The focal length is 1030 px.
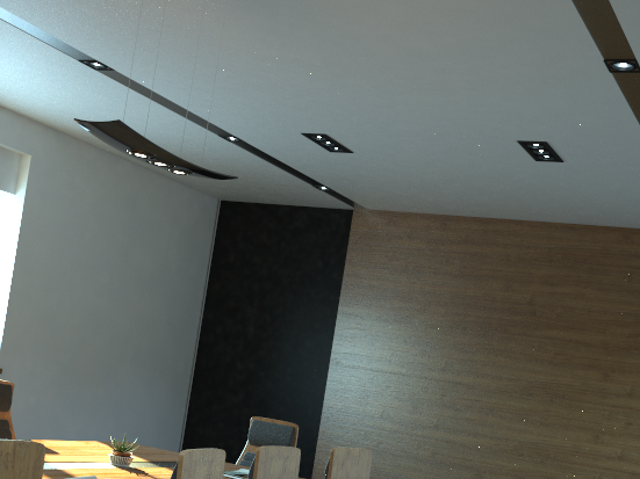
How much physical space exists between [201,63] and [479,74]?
2166 mm

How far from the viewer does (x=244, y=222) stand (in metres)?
14.2

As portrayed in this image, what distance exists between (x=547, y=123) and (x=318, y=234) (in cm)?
581

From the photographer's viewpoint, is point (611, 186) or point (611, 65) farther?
point (611, 186)

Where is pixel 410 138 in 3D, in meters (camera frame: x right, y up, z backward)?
(0.81, 0.89, -9.38)

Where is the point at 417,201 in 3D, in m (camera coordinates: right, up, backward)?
(1.15, 0.44, -12.27)

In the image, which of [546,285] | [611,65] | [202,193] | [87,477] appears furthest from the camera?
[202,193]

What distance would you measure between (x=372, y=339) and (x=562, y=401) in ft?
8.31

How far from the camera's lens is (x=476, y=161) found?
32.3 feet

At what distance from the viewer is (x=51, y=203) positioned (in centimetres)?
1148

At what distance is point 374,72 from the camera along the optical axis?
765 centimetres

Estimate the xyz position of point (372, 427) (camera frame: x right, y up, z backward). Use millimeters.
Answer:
(656, -2350, -12721)

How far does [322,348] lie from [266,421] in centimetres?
607

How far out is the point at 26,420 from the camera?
1128cm

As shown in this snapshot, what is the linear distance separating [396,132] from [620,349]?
13.8 ft

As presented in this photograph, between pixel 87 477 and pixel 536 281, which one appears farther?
pixel 536 281

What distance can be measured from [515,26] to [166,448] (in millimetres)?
9055

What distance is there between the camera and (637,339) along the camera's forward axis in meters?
11.5

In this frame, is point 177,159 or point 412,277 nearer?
point 177,159

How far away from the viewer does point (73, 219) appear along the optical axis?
11818 millimetres

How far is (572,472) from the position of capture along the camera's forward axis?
37.9 ft

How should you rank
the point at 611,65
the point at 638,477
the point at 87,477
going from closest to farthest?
the point at 87,477, the point at 611,65, the point at 638,477

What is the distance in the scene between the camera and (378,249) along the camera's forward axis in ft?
43.2
